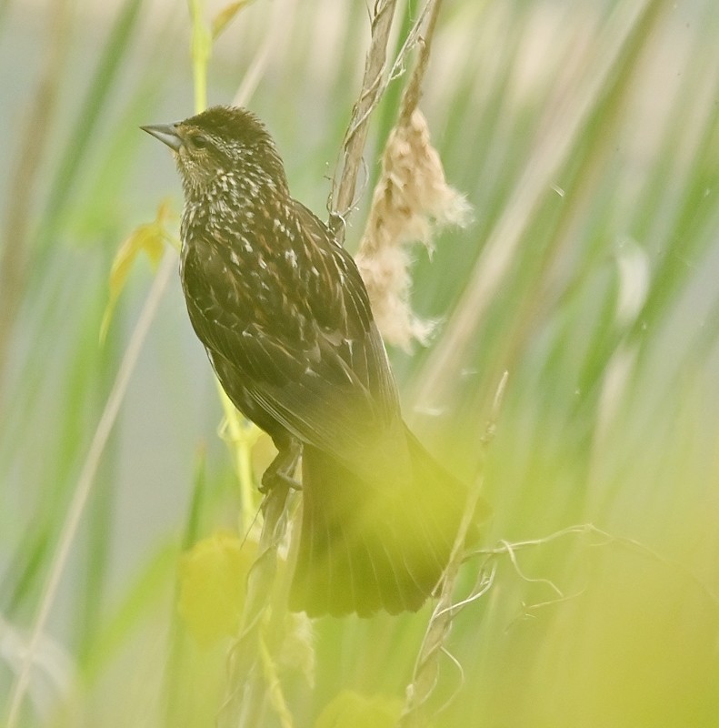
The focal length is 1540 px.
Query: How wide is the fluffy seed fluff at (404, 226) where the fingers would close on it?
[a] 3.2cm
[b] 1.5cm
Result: [a]
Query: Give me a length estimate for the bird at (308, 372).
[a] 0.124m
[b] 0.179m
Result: [b]
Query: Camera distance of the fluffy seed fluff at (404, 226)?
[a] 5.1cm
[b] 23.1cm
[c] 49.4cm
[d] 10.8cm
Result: [c]
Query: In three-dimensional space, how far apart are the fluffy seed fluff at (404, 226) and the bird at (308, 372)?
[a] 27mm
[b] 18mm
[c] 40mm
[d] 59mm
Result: [d]
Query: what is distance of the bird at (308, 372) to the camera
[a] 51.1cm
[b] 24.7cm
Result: [a]
